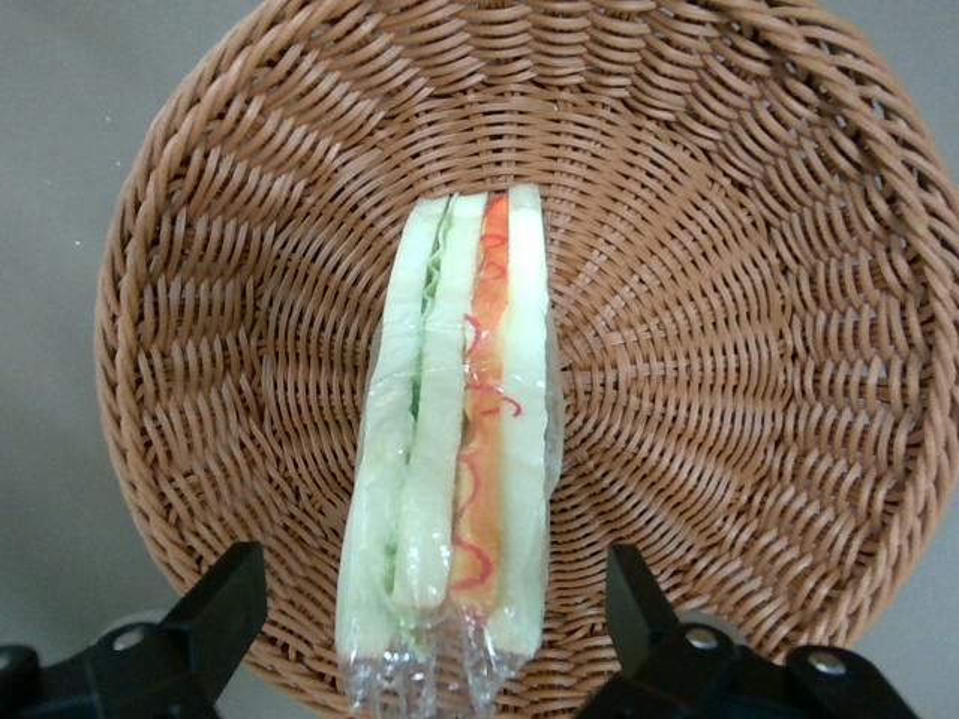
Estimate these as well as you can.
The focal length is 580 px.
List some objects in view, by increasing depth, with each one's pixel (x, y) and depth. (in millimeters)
- wrapped sandwich: [442, 578], 134 mm
- brown wicker basket: [752, 231], 222 mm

